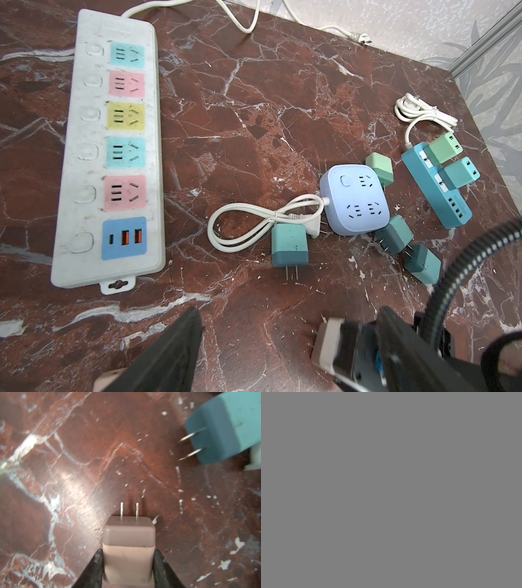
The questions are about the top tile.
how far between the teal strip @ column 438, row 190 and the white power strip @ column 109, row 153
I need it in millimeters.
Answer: 494
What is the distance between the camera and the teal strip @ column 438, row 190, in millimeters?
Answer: 406
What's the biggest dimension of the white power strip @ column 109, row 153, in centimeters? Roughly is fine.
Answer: 31
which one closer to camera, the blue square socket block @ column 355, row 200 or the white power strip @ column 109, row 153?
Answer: white power strip
